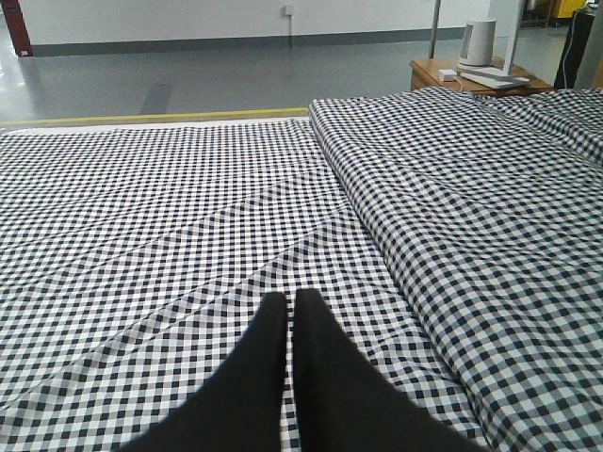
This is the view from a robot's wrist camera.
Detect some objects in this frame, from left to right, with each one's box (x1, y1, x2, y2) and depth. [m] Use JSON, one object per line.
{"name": "black white checkered cloth", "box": [0, 121, 485, 451], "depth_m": 0.847}
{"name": "black white checkered cloth", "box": [311, 89, 603, 452], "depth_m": 0.778}
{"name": "white cylindrical device", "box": [459, 18, 497, 67], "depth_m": 1.848}

